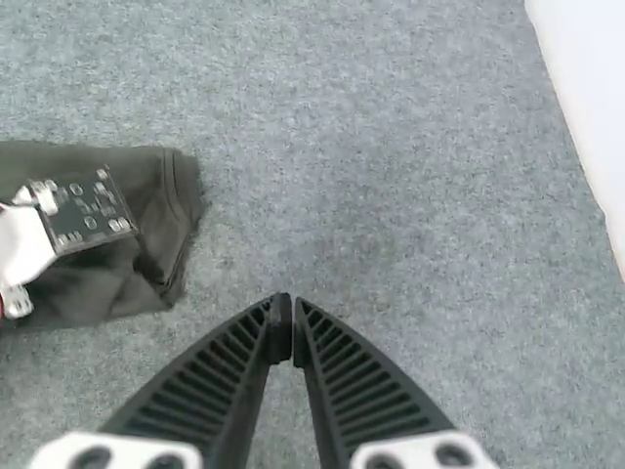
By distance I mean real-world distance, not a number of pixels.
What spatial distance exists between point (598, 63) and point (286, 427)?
0.47 m

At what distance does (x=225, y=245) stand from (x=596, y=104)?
411 mm

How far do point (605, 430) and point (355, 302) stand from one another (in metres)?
0.26

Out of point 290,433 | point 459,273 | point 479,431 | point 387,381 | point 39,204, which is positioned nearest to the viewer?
point 387,381

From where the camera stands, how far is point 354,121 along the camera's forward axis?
425 mm

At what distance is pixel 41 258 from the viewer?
0.685ft

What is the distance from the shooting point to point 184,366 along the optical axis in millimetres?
96

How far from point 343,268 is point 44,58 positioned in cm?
30.5

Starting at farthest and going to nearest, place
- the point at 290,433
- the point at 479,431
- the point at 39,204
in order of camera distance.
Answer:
the point at 479,431 > the point at 290,433 > the point at 39,204

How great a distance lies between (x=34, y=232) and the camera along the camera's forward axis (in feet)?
0.68

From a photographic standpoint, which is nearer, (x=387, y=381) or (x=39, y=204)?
(x=387, y=381)

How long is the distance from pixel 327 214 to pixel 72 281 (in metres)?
0.20

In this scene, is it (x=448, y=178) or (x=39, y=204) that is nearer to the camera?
(x=39, y=204)

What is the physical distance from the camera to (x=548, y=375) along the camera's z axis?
39.9 cm

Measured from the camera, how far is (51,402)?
0.29m

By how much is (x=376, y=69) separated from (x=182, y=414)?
1.396 ft

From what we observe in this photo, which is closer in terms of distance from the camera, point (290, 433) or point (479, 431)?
point (290, 433)

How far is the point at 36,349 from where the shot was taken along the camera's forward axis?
302 mm

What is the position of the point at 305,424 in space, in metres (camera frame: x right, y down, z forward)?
(-0.013, 0.143, 0.333)

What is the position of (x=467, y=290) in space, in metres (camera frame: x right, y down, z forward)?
(0.132, 0.051, 0.403)

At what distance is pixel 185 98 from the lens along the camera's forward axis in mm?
387

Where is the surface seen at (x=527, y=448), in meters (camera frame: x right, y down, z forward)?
(0.173, 0.181, 0.374)

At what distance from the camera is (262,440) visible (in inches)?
12.66
